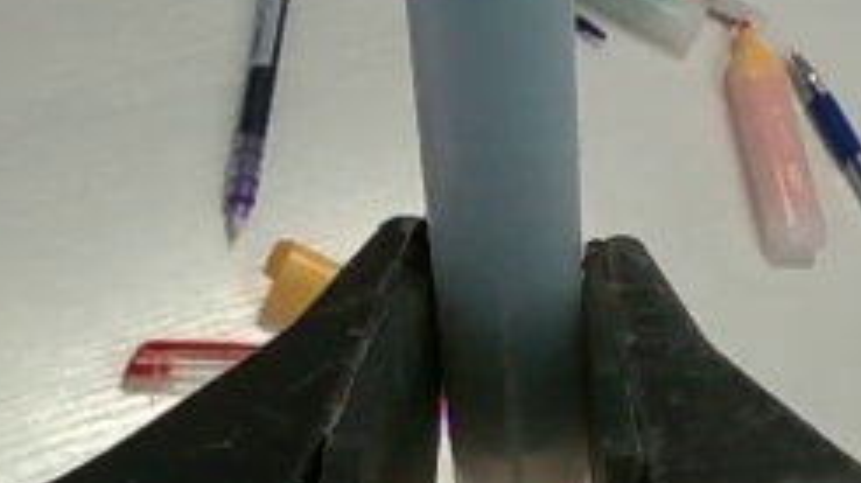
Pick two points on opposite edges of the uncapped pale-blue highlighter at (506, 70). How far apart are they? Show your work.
Real size ~ 1.4 cm
Opposite edges: (415, 77), (576, 66)
Apparent size = sqrt((576 - 415)**2 + (77 - 66)**2) = 161 px
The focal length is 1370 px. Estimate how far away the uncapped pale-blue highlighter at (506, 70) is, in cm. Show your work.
Depth = focal length * real size / apparent size = 1370 * 1.4 / 161 = 11.9 cm
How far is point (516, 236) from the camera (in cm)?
12.0
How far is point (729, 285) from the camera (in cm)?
49.7
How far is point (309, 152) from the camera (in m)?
0.461
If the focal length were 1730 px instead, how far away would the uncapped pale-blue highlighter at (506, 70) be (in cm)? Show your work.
Depth = focal length * real size / apparent size = 1730 * 1.4 / 161 = 15.0 cm
